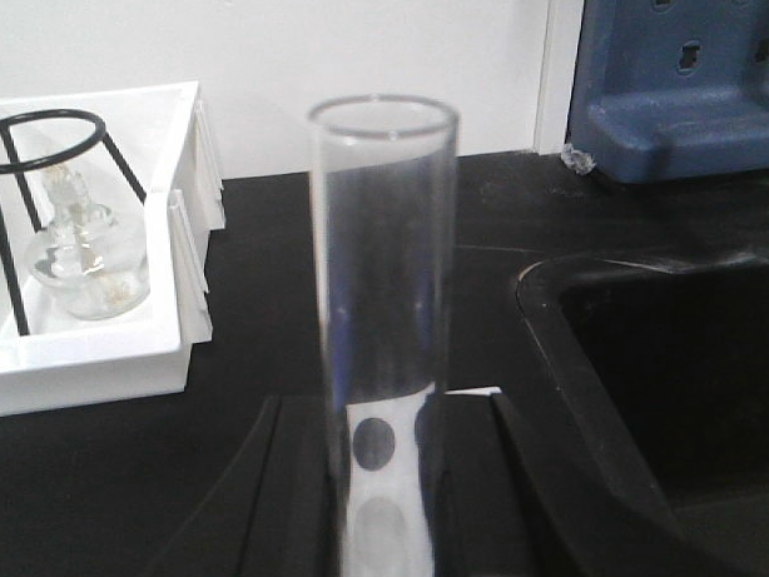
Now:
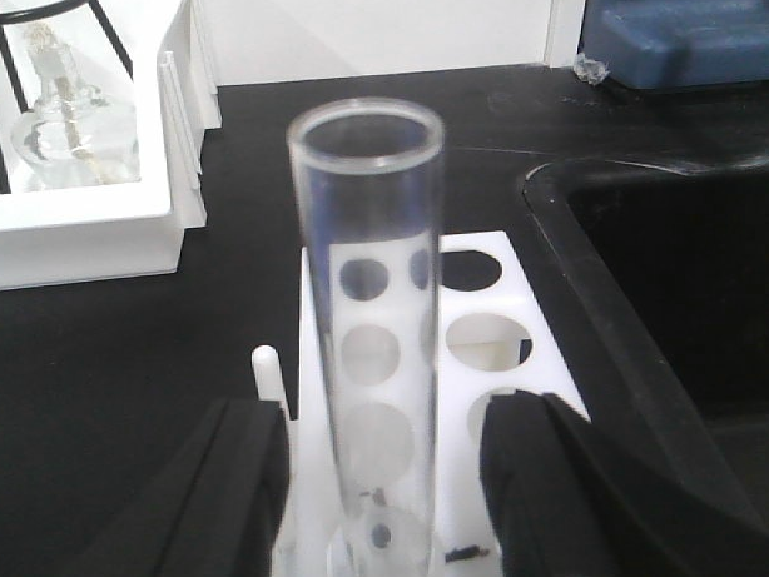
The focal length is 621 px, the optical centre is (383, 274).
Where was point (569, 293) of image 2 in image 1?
[563, 410]
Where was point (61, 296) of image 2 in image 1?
[74, 419]
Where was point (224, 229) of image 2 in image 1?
[230, 341]
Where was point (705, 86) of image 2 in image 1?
[689, 178]
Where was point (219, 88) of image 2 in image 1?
[223, 183]
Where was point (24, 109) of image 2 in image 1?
[38, 228]
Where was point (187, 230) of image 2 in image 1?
[194, 345]
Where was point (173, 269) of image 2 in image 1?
[181, 388]
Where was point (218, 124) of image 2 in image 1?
[222, 225]
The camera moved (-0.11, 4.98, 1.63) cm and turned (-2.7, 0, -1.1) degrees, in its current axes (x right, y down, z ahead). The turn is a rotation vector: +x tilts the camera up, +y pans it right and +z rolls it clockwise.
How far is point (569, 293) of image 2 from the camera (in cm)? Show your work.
Same point in image 1: (563, 410)
Lens distortion: small
Corrected for the turn = (563, 410) rotated by (2.7, 0, 1.1) degrees = (559, 383)
Shift in y = 383 − 293 = 90 px
Pixels from centre = 383 − 274 = 109 px
Depth = (focal length × move down − pixels from centre × move ahead) / shift = (621 × 4.98 − 109 × 1.63) / 90 = (3092.58 − 177.67) / 90 = 2914.91 / 90 = 32.4 cm
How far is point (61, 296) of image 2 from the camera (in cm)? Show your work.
Same point in image 1: (74, 419)
Lens distortion: small
Corrected for the turn = (74, 419) rotated by (2.7, 0, 1.1) degrees = (75, 383)
Shift in y = 383 − 296 = 87 px
Pixels from centre = 383 − 274 = 109 px
Depth = (focal length × move down − pixels from centre × move ahead) / shift = (621 × 4.98 − 109 × 1.63) / 87 = (3092.58 − 177.67) / 87 = 2914.91 / 87 = 33.5 cm
